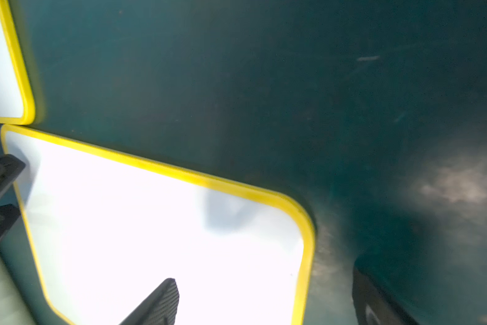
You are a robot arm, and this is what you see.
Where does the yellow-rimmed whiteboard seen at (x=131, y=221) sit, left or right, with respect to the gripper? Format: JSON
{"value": "left"}
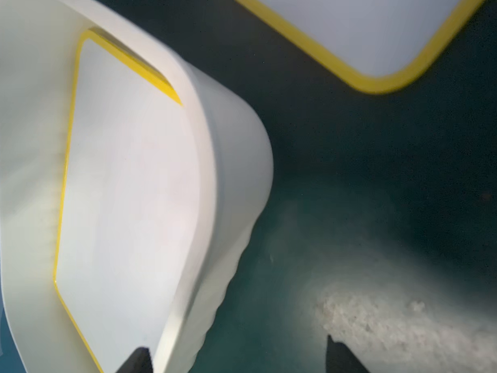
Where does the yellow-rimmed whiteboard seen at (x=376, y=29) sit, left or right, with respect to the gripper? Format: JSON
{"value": "right"}
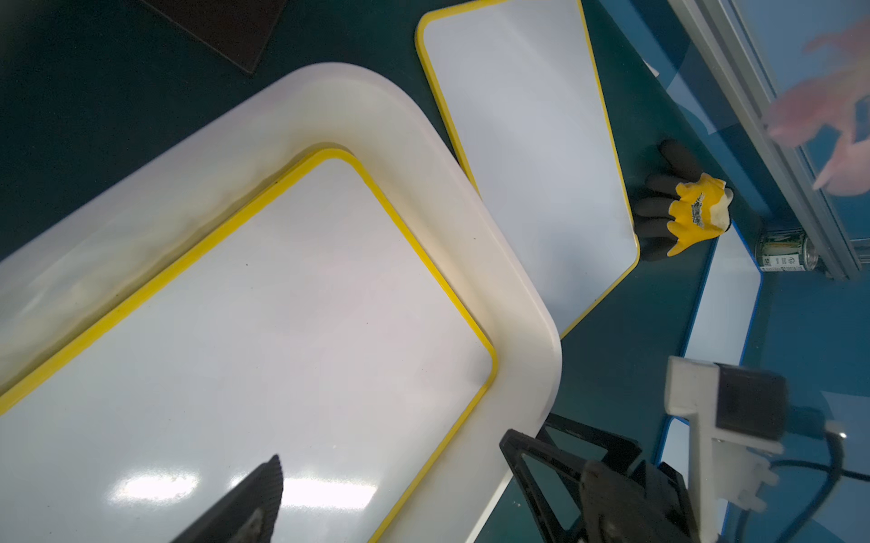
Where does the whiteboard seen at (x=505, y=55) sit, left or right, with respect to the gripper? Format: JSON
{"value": "right"}
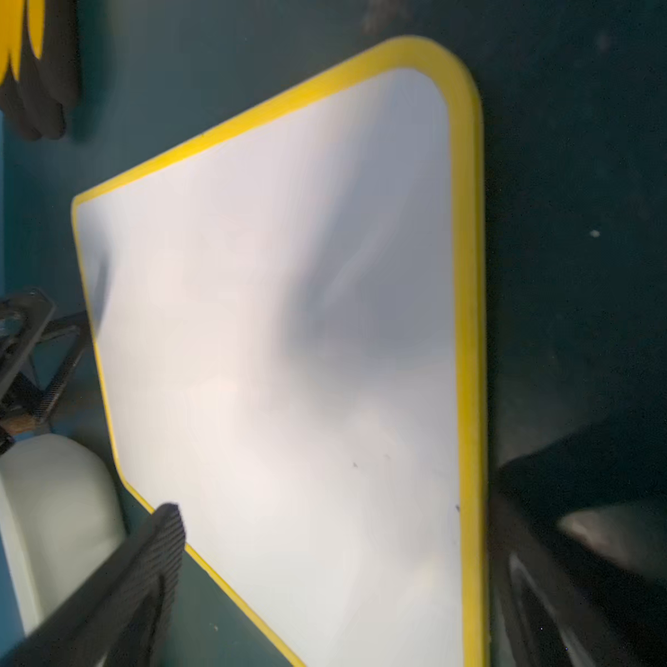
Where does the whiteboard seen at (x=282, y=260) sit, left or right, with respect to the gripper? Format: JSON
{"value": "left"}
